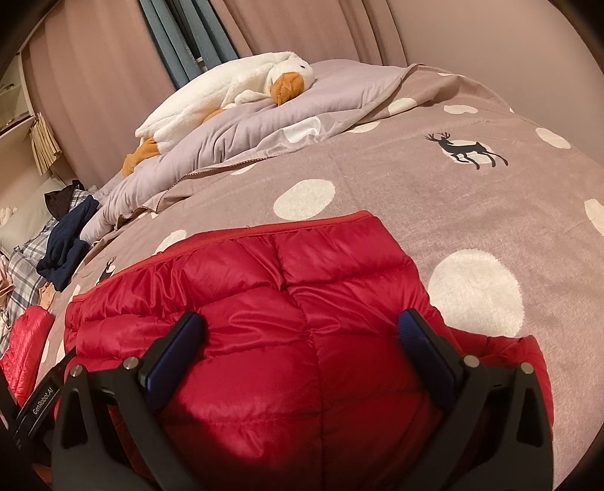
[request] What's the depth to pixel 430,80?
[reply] 12.7 inches
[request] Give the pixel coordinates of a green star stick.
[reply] I can't spot any green star stick.
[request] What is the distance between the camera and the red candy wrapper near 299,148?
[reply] I can't spot any red candy wrapper.
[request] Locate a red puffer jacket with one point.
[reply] 286,302
